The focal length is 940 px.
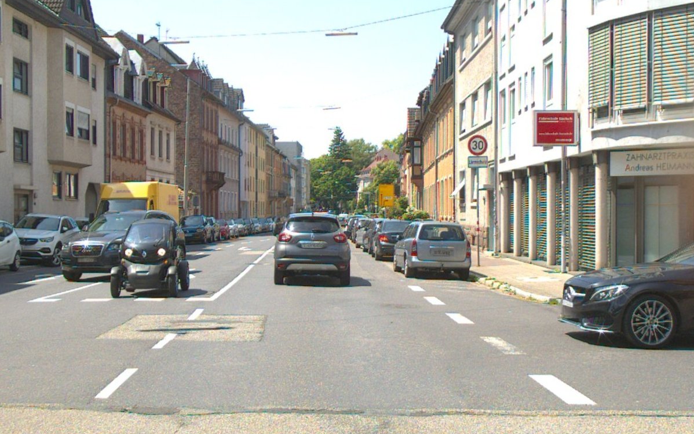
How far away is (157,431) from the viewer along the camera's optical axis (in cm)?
674

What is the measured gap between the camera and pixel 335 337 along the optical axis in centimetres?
1233

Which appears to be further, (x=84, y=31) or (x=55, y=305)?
(x=84, y=31)

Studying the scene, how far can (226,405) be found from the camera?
302 inches

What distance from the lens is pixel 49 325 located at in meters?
13.1

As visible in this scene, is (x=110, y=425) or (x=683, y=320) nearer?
(x=110, y=425)

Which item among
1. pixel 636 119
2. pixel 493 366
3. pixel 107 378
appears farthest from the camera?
pixel 636 119

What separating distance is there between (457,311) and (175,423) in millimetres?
9222

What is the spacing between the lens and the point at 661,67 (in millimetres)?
18728

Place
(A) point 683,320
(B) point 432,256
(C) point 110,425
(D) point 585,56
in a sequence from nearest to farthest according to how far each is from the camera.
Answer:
(C) point 110,425 → (A) point 683,320 → (D) point 585,56 → (B) point 432,256

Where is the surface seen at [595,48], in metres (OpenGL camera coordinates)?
(5.46, 3.52, -20.73)

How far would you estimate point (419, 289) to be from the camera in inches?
795

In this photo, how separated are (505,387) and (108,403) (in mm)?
3557

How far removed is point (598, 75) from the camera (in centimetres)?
2056

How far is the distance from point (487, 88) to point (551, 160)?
11729 mm

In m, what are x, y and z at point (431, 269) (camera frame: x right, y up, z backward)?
(2.23, -1.31, -24.81)

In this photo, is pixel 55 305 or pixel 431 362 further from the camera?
pixel 55 305

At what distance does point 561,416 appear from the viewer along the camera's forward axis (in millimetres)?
7484

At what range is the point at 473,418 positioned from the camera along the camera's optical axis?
287 inches

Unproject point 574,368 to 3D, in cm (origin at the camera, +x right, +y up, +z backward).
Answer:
(239, -151, -985)

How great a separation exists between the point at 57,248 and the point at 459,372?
76.3 ft

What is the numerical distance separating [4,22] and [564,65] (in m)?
22.1

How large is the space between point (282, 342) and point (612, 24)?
39.6 feet
